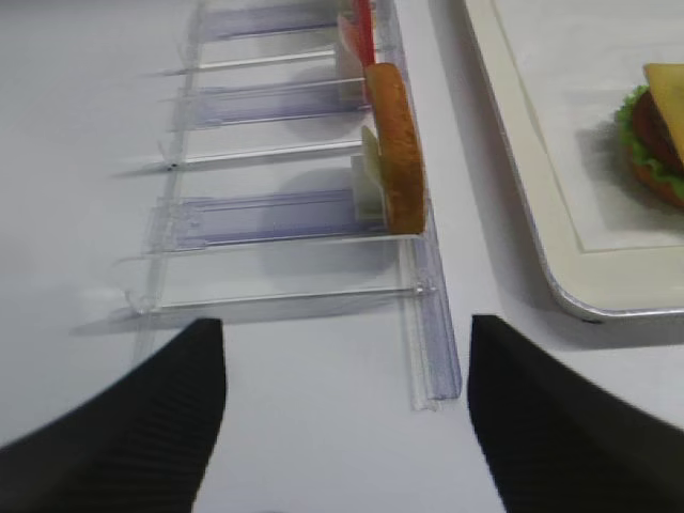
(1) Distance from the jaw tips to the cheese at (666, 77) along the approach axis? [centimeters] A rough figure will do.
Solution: approximately 23 centimeters
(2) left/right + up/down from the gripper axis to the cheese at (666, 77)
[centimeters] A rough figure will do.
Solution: right: 20 centimeters / up: 4 centimeters
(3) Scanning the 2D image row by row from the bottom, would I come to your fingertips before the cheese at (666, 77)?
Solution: yes
